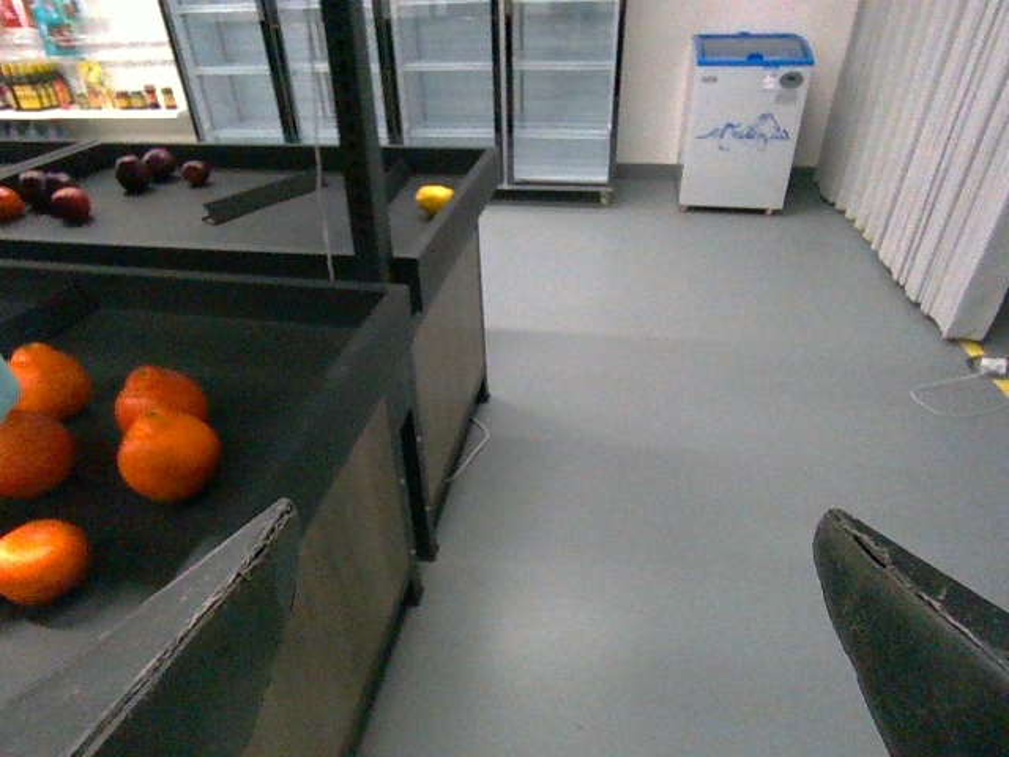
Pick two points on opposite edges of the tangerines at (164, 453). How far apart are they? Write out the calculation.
True span ≈ 10.0 cm
Edges: (121, 437), (213, 472)
Span in the image = √((213 - 121)² + (472 - 437)²) = 98 px
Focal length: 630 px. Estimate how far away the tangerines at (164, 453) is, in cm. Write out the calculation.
Distance from the camera = focal length · true span / span in the image = 630 · 10.0 / 98 = 64.3 cm
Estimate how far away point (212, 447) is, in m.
0.691
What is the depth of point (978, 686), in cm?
7.0
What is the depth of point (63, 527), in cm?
59.6
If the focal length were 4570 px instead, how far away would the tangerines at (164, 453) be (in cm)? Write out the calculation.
Distance from the camera = focal length · true span / span in the image = 4570 · 10.0 / 98 = 466.3 cm
